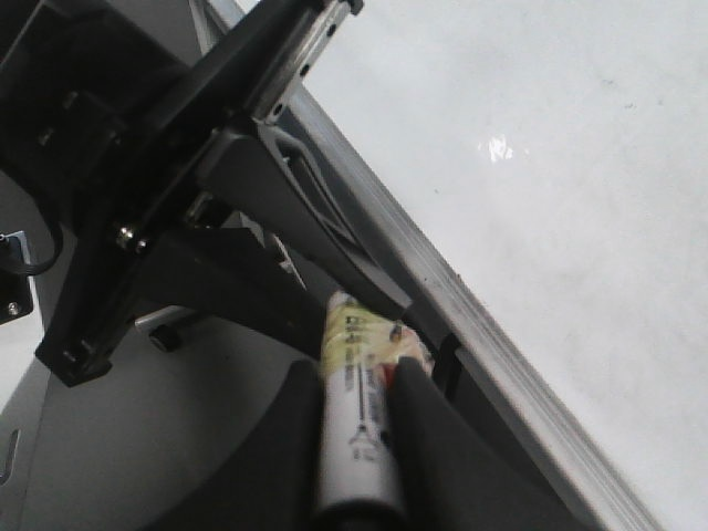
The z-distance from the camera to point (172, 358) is 1323 mm.
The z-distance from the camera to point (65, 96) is 157 mm.
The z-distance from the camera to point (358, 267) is 155 mm.
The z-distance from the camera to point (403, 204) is 320 mm.
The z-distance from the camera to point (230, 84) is 167 mm.
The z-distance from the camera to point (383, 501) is 74 mm.
